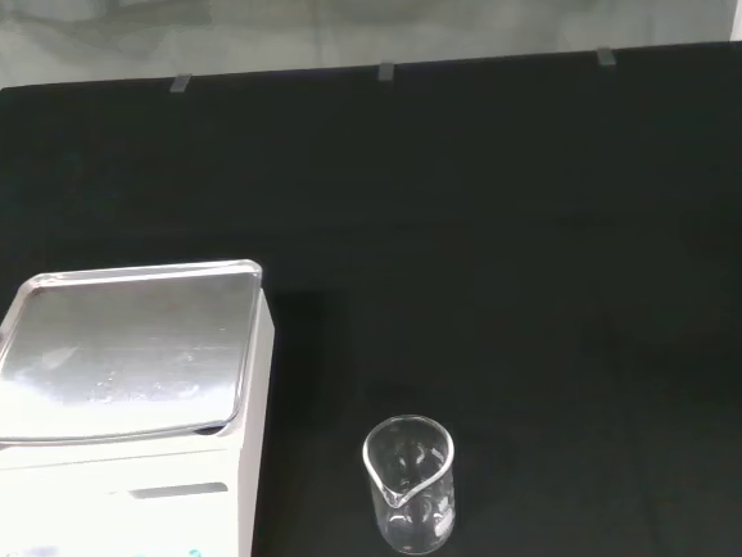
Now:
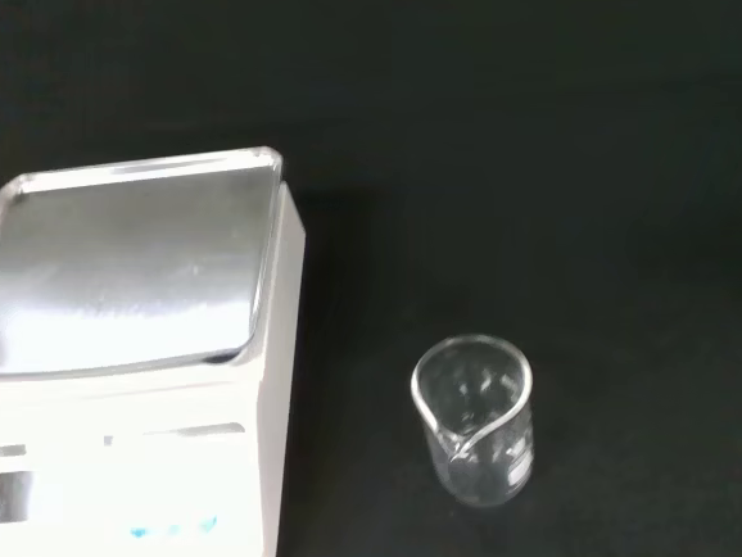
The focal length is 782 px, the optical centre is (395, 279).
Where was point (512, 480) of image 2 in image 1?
[438, 532]
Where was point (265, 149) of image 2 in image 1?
[247, 261]
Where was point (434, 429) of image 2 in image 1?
[379, 487]
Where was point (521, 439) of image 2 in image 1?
[445, 498]
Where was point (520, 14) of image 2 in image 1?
[457, 151]
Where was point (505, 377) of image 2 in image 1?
[434, 450]
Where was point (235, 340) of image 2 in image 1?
[221, 415]
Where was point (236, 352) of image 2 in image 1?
[222, 425]
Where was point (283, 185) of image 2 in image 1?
[260, 289]
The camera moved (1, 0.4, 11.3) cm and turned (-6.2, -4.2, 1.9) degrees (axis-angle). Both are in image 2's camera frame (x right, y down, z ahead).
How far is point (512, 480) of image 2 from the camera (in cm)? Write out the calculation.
In image 1: (438, 532)
Lens distortion: small
With the camera's turn undone = (438, 532) rotated by (6.2, 4.2, -1.9) degrees = (501, 440)
Shift in y = 440 - 480 = -40 px
Pixels from centre = 440 - 279 = 161 px
Depth = (focal length * move down - pixels from centre * move ahead) / shift = (782 * 0.4 - 161 * 11.3) / (-40) = (312.8 - 1819.3) / (-40) = -1506.5 / (-40) = 37.7 cm
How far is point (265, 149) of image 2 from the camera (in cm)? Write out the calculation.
In image 1: (247, 261)
Lens distortion: small
With the camera's turn undone = (247, 261) rotated by (6.2, 4.2, -1.9) degrees = (303, 180)
Shift in x = 303 - 265 = 38 px
Pixels from centre = 303 - 395 = -92 px
Depth = (focal length * move right - pixels from centre * move ahead) / shift = (782 * 1 - (-92) * 11.3) / 38 = (782 - (-1039.6)) / 38 = 1821.6 / 38 = 47.9 cm
